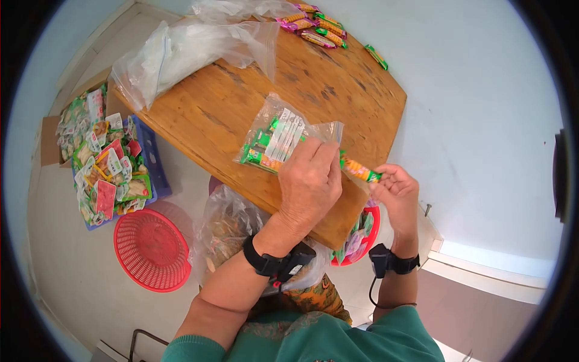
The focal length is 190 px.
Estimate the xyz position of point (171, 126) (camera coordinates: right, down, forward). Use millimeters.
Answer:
(-190, -82, 257)

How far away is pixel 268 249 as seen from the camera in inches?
9.18

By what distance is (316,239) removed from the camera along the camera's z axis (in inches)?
13.69

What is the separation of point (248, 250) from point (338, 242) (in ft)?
0.641

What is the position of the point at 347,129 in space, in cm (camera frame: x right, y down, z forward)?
(12.5, -9.5, 35.4)

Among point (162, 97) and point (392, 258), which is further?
point (392, 258)

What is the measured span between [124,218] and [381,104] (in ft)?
3.143

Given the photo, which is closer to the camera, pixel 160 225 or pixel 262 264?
pixel 262 264

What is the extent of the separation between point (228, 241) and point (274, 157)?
15.5cm

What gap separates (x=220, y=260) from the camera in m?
0.268

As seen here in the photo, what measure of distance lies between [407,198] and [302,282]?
0.238 m

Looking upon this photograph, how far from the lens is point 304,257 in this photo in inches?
10.37

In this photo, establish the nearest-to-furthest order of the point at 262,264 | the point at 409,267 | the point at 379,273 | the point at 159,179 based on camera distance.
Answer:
1. the point at 262,264
2. the point at 409,267
3. the point at 379,273
4. the point at 159,179

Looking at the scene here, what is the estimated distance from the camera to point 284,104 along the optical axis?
28.3 centimetres

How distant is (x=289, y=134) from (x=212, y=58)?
0.192 m

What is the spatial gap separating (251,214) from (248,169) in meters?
0.078

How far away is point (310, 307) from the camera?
33.0 cm

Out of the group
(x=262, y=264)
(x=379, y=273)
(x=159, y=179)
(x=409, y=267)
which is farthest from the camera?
(x=159, y=179)

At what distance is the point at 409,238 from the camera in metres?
0.257

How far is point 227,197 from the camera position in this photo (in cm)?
34.7

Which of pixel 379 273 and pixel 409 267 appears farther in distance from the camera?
pixel 379 273

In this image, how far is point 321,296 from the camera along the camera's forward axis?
333mm

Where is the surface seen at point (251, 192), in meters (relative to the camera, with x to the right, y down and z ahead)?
(-0.055, 0.027, 0.301)
